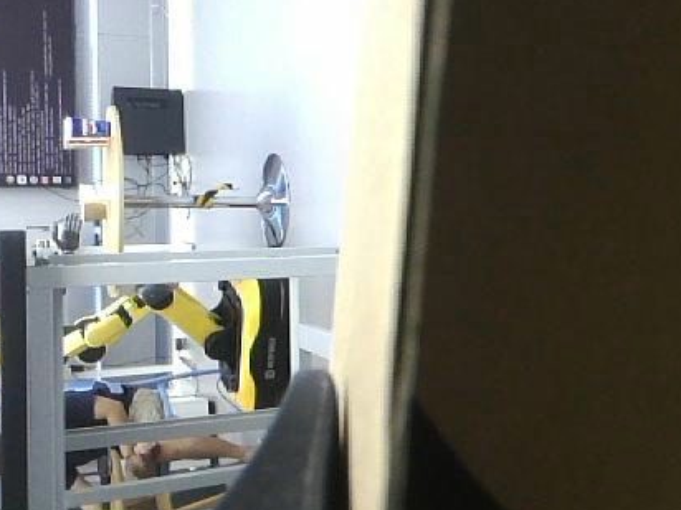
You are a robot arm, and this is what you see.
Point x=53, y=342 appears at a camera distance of 1.92 meters.
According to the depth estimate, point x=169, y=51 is 5.14 meters from the camera.
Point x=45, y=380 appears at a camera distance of 1.92 meters.
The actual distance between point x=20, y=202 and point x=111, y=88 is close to 0.89 meters.
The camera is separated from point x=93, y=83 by 5.00 meters.
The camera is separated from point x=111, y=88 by 5.05 meters.
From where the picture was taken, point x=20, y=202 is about 4.97 meters away.
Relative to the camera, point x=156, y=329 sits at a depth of 4.98 meters.
